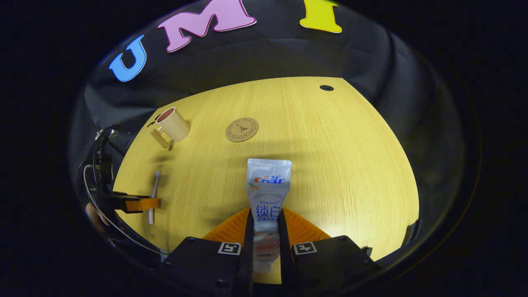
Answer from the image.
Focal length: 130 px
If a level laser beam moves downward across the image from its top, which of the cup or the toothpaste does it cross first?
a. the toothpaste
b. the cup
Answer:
b.
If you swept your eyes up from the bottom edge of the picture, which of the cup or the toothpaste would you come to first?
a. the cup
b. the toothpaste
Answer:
b.
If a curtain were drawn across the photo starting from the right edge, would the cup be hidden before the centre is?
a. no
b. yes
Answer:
a.
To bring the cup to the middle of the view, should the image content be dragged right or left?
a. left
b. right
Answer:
b.
